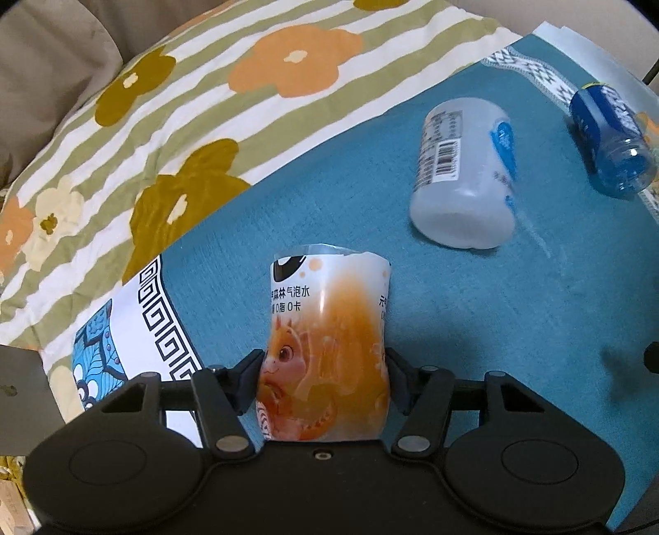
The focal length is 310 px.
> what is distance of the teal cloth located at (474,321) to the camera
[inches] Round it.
7 in.
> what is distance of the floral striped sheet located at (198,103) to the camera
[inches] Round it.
20 in.
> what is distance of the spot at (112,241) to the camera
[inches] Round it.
18 in.
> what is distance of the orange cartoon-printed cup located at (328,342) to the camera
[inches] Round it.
4 in.
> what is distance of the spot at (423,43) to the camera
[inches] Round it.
18 in.
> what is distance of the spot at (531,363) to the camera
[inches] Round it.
6 in.
